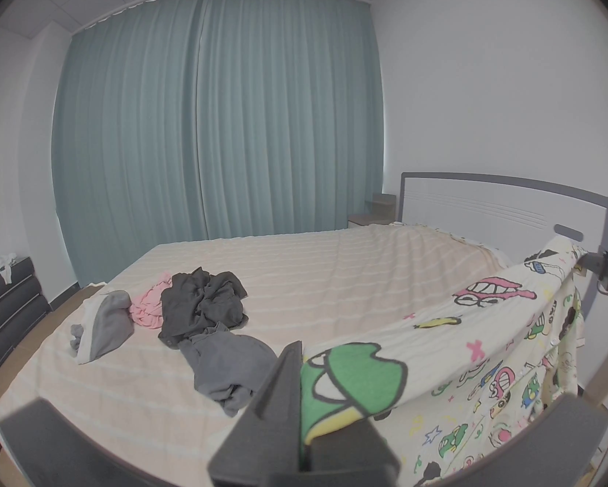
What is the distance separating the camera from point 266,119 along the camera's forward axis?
137.7 cm

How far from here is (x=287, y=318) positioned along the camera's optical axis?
1.651 feet

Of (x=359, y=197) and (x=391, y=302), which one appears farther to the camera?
(x=359, y=197)

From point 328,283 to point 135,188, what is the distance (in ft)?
5.72

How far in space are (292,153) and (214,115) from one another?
0.71 metres

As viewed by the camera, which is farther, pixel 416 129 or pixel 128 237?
pixel 128 237

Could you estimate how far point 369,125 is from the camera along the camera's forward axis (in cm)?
158.3

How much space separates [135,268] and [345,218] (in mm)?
1711

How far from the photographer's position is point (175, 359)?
0.34 metres

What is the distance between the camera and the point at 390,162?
1.62m

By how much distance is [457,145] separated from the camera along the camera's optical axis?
909mm

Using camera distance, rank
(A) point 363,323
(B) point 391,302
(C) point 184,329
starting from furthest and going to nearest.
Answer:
(B) point 391,302 → (A) point 363,323 → (C) point 184,329

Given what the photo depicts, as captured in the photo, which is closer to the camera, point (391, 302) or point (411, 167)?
point (391, 302)

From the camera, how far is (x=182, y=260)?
36.18 inches

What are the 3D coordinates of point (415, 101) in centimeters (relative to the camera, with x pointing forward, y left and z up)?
(115.2, -87.6, 112.4)

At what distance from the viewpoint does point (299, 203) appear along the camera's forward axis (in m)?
1.66

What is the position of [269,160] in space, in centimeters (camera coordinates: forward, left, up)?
(149.3, 28.1, 68.5)

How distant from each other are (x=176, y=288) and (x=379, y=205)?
174.6 centimetres

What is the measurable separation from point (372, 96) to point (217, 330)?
2120mm

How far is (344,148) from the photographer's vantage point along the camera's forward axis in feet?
5.29

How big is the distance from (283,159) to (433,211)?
4.031 ft

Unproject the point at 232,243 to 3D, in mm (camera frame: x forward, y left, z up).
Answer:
(1169, 459, -1)

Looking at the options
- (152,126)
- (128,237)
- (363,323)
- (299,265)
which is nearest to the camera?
(363,323)
